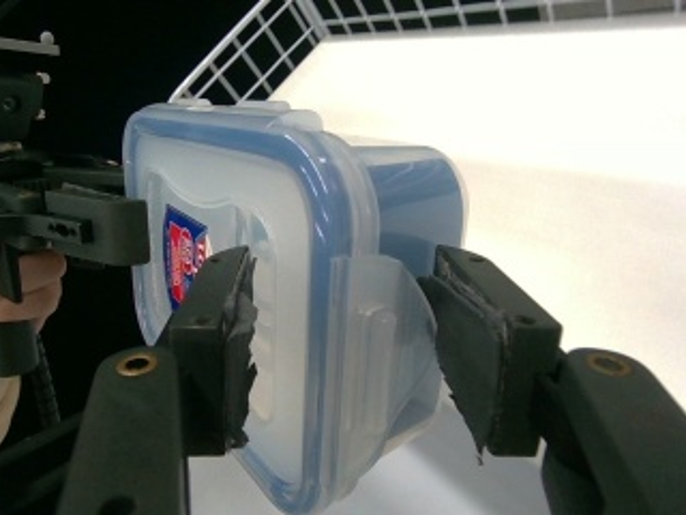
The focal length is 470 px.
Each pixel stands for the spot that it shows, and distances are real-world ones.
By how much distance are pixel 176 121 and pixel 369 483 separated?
0.31m

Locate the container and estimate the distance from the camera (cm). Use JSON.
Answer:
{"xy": [279, 215], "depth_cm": 8.6}

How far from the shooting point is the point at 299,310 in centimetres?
8.2

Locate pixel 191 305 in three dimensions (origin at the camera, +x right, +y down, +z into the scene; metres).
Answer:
(-0.024, 0.008, 0.071)

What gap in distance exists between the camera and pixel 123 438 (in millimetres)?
48

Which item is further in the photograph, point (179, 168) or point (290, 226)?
point (179, 168)

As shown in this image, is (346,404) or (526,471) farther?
(526,471)

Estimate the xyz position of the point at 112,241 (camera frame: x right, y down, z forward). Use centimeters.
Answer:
(-8.1, -0.6, 15.8)

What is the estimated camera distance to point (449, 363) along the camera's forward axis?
0.09 metres

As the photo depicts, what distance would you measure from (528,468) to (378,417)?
26.3 cm

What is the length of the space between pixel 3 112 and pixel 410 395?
0.765 feet

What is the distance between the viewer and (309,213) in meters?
0.08

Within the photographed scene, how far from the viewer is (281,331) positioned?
0.09 m

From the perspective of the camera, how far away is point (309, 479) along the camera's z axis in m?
0.09

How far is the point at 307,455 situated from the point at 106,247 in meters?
0.11

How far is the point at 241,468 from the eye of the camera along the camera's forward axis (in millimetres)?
409

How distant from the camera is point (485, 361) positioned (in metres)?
0.08
